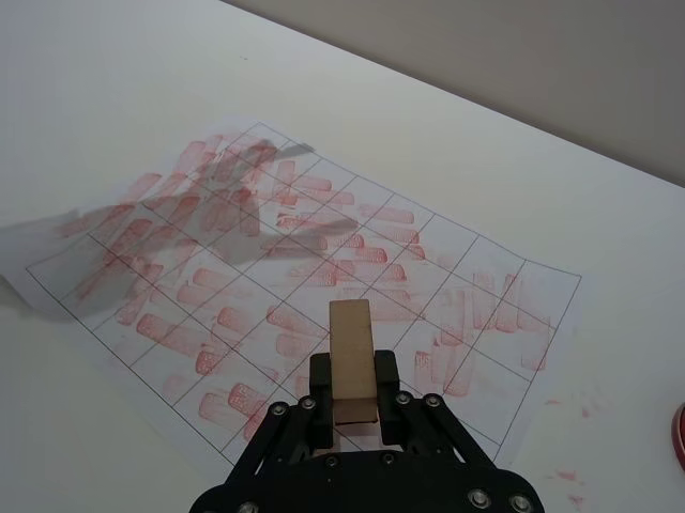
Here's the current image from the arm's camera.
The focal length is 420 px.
Compare the depth of point (x=45, y=61) and the stamp at pixel (x=352, y=362). Which is farther?
Point (x=45, y=61)
Compare the depth of point (x=116, y=241) and point (x=212, y=138). Which is farther?
Point (x=212, y=138)
Compare the depth of point (x=158, y=68) and point (x=32, y=434). Which is farther?
Point (x=158, y=68)
Depth of point (x=638, y=195) from the viewer? I need it in cm.
29.6 centimetres
Compute the norm of the vector from point (x=116, y=241) to the stamp at pixel (x=352, y=362). I need it in cm.
20.2 centimetres
How far apart, point to point, are point (x=158, y=68) and point (x=238, y=142)? I need it in cm.
14.4 centimetres
Estimate how far from the lens point (x=238, y=142) is. I need it in cm.
33.8 centimetres
Estimate the real-world distance between point (x=638, y=195) and point (x=212, y=138). I need it in cm.
32.3 centimetres
